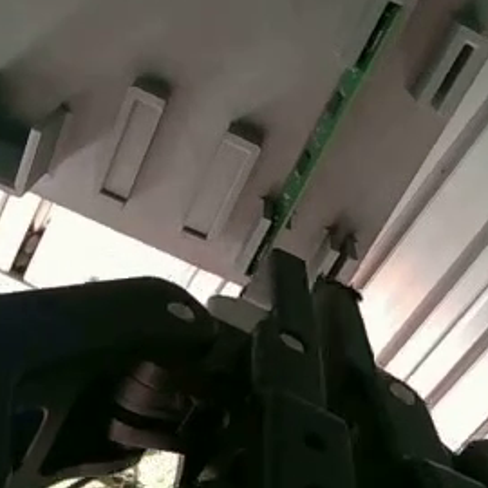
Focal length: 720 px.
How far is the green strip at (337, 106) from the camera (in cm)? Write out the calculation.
Real size ≈ 13.6 cm
Opposite edges: (246, 272), (395, 3)
Size in the image = √((395 − 246)² + (272 − 3)²) = 308 px
Depth = focal length × real size / size in the image = 720 × 13.6 / 308 = 31.8 cm
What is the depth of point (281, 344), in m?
0.120
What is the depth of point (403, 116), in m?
0.328
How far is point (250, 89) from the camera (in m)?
0.325
